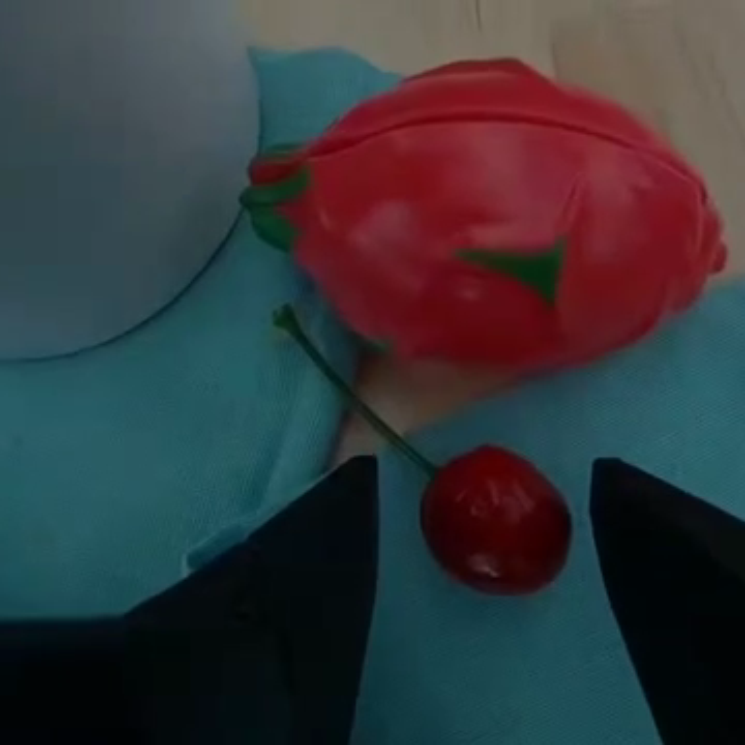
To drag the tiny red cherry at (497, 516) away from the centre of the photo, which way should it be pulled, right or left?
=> right
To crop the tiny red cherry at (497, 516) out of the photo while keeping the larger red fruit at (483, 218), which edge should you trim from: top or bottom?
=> bottom
